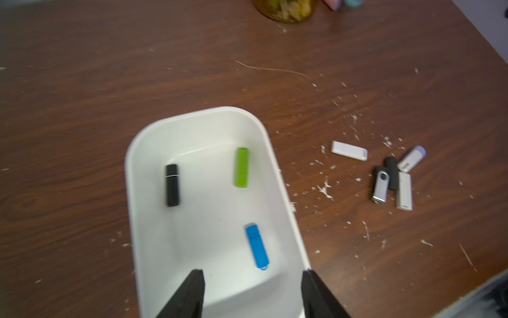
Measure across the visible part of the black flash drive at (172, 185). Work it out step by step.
Physical size ≈ 5.7 cm
Edges: (171, 164), (173, 206)
Apparent size = sqrt((173 - 171)^2 + (206 - 164)^2) = 42 px
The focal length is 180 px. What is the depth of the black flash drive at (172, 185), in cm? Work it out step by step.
Distance from the camera = focal length * physical size / apparent size = 180 * 5.7 / 42 = 24.4 cm
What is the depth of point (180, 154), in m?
0.273
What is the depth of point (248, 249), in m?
0.245
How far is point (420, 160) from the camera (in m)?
0.312
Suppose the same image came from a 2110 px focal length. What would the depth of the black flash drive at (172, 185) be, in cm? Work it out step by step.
Distance from the camera = focal length * physical size / apparent size = 2110 * 5.7 / 42 = 286.4 cm
